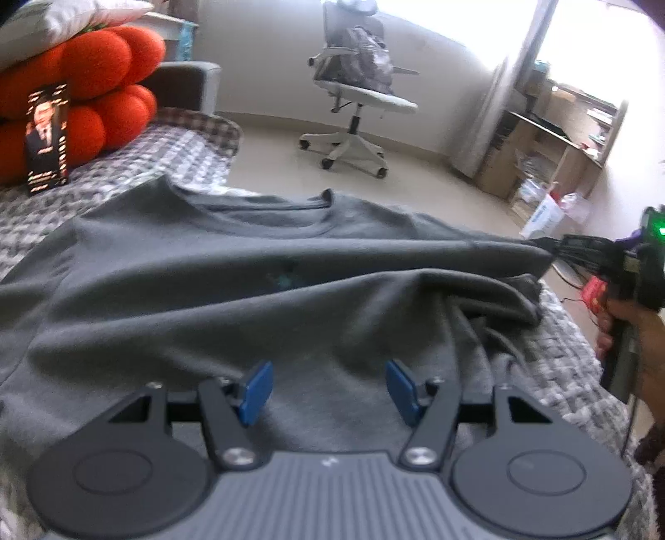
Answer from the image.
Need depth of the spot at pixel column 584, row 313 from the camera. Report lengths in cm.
128.1 centimetres

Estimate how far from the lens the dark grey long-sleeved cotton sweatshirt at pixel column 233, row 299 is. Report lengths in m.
0.215 metres

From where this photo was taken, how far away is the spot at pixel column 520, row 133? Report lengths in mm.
1916 millimetres

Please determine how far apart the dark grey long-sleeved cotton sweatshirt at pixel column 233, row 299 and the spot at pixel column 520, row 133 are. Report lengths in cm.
267.6 centimetres

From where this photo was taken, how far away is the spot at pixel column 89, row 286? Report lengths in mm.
176 millimetres

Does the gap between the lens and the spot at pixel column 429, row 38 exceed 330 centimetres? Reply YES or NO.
NO

